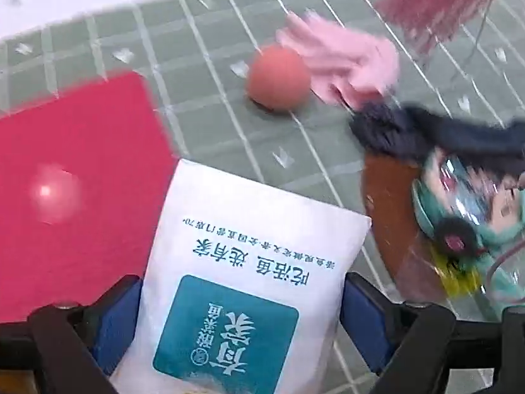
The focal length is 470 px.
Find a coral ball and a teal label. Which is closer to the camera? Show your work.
Coral ball: pixel (280, 79), depth ≈ 37.5 cm
Teal label: pixel (227, 340), depth ≈ 13.3 cm
Comparison: 13.3 < 37.5
Answer: teal label
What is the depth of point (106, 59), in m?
0.423
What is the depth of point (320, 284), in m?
0.135
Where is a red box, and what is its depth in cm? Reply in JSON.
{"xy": [55, 187], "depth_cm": 21.8}
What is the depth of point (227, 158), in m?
0.375
